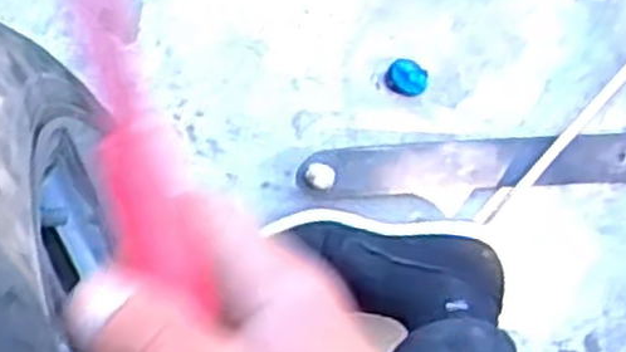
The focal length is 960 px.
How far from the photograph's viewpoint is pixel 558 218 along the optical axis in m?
1.020

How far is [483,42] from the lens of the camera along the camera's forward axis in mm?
1007

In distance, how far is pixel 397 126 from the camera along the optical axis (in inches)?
39.42

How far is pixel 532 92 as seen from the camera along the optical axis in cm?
101.3

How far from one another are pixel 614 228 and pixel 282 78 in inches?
15.41

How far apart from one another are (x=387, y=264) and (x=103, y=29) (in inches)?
14.51

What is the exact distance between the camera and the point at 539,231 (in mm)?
1019

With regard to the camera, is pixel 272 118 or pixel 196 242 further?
pixel 272 118

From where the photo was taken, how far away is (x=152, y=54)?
0.958 metres

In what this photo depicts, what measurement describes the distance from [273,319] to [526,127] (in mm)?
803

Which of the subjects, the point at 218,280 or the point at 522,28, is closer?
the point at 218,280

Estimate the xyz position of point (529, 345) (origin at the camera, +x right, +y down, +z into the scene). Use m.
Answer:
(0.230, 0.179, 1.022)

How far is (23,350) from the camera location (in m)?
0.362

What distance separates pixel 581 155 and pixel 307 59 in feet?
1.034

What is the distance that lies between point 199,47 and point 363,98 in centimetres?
17.7

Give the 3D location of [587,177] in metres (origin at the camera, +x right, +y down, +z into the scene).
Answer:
(0.295, 0.002, 1.029)

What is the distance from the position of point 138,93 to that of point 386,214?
285 millimetres

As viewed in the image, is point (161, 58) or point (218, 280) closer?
point (218, 280)

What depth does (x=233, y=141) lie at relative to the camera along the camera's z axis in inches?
38.41

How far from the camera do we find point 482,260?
37.29 inches

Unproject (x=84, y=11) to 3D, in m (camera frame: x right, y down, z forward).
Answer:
(-0.230, -0.165, 0.958)
